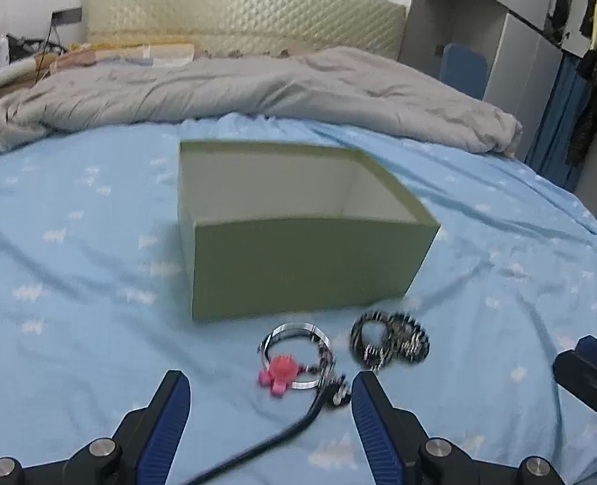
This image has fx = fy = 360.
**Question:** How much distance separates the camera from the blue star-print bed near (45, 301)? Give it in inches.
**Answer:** 11.6 inches.

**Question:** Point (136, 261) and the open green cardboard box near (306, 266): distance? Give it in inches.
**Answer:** 7.7 inches.

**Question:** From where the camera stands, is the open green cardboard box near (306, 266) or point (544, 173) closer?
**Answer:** The open green cardboard box near (306, 266).

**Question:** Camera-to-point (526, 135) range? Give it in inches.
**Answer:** 83.4 inches.

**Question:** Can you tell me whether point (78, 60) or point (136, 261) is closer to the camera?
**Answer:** Point (136, 261).

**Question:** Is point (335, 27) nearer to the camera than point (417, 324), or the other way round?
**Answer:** Point (417, 324).

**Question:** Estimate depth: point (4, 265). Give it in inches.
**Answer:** 12.5 inches.

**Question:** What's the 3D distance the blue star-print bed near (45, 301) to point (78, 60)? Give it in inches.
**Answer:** 53.3 inches.

